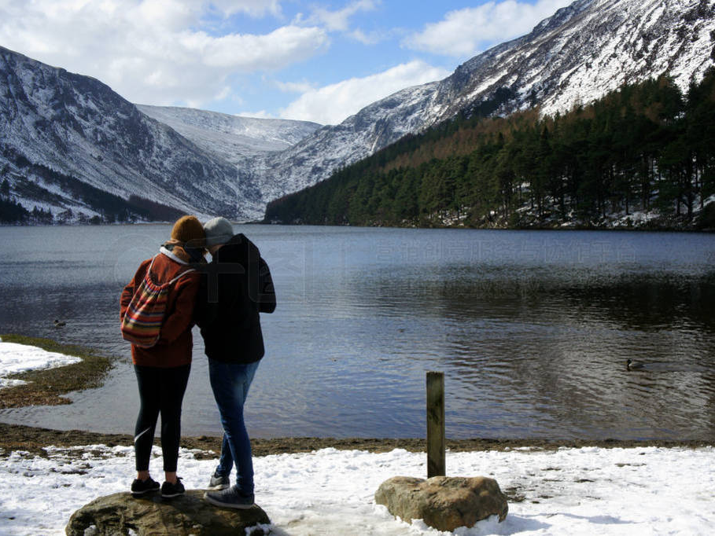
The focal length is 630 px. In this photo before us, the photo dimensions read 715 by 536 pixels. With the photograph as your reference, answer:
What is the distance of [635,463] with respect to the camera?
1085 centimetres

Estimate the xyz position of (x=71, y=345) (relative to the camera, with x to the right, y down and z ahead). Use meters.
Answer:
(-11.87, 3.22, 26.56)

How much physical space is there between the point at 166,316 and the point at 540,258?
58.1 metres

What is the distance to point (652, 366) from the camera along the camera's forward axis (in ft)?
68.1

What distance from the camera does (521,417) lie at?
15837mm

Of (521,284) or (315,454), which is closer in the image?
(315,454)

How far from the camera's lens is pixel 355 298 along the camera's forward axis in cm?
3942

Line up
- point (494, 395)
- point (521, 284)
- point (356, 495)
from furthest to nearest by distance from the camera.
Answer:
point (521, 284) > point (494, 395) > point (356, 495)

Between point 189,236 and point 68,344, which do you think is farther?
point 68,344

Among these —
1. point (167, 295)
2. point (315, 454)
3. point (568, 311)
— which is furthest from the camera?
point (568, 311)

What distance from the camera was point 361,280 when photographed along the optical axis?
160 ft

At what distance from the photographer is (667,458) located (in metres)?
11.2

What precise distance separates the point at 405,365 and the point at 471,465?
1074 cm

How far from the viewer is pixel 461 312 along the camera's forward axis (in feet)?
109

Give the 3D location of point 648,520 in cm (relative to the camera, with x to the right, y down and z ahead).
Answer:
(358, 311, 772)

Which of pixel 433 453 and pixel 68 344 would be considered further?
pixel 68 344

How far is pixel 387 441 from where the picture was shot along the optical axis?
1385cm

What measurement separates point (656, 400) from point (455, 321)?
14237 millimetres

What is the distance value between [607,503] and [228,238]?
6.20 meters

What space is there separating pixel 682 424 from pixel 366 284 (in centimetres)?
3232

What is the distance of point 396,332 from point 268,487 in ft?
61.6

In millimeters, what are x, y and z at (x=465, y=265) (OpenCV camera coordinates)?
(9937, -249, 58162)

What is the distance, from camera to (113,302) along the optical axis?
39739 millimetres
